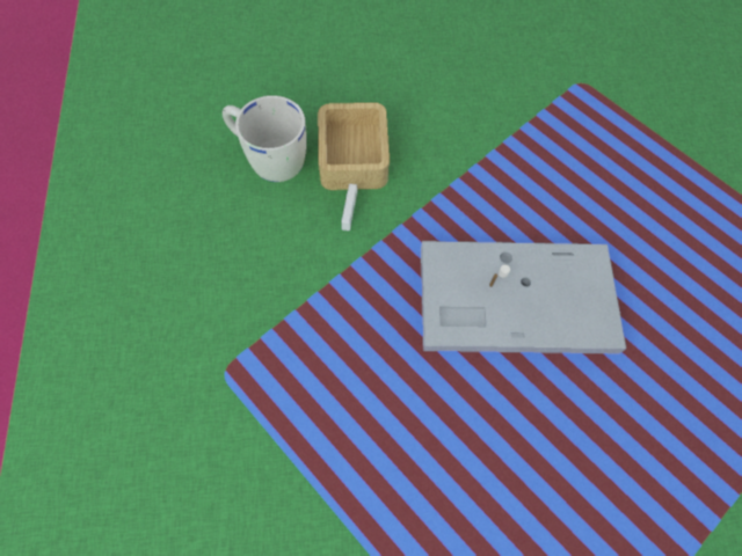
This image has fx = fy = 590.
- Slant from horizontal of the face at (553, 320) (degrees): 0
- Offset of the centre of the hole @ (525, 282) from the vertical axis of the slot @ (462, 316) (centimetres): 8.3
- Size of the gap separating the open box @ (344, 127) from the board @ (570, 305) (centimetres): 9.5
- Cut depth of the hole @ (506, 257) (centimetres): 0.8
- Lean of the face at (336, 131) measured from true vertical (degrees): 87
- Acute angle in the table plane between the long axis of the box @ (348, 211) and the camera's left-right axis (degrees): 81
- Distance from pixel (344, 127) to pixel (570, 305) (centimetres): 34.8
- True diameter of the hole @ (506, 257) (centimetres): 1.5
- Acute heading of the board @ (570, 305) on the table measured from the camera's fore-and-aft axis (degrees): 89
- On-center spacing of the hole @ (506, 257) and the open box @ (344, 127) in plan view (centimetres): 22.9
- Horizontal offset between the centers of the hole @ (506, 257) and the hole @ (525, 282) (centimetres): 3.5
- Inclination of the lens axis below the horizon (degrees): 65
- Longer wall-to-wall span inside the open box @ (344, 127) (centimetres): 8.3
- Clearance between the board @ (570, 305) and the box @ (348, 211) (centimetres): 8.6
